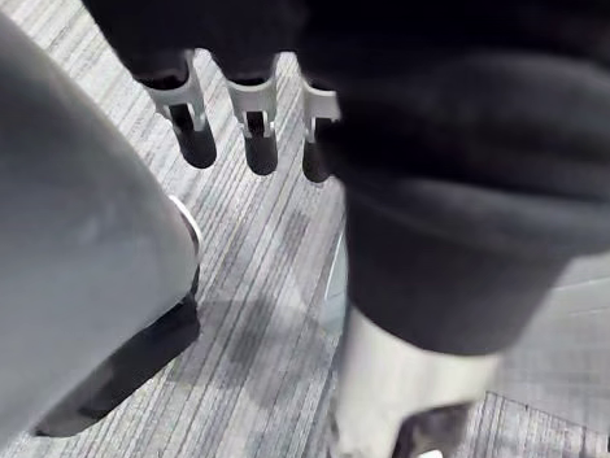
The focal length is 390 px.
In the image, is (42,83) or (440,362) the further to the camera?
(42,83)

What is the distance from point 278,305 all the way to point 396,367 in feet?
1.524

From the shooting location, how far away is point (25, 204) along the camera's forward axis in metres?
0.115

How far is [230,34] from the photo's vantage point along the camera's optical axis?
67 millimetres

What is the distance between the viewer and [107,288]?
0.136 metres

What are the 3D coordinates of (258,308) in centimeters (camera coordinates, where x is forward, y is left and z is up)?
(52.1, 6.2, -10.6)

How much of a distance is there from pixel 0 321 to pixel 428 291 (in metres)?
0.118

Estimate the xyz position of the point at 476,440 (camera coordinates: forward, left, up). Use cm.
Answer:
(52.7, -23.5, -28.9)

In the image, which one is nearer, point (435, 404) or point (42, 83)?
point (435, 404)

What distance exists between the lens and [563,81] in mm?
46

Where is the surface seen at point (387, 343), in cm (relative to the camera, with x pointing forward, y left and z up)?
(7.2, -1.5, -2.1)

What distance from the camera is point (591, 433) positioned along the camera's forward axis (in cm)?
56.9

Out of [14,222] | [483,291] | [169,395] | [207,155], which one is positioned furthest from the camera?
[169,395]

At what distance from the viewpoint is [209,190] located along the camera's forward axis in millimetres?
553

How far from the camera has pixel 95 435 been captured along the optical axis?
0.438 metres

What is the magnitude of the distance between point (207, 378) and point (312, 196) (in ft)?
0.948

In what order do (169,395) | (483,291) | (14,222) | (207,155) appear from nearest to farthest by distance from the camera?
(483,291), (14,222), (207,155), (169,395)

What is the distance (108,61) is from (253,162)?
0.504 meters

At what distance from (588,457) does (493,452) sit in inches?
6.32

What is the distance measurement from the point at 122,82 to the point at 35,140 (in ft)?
1.720

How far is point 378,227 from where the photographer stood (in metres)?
0.062

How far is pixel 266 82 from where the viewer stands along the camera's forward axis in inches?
4.30

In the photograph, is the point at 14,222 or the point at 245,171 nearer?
the point at 14,222
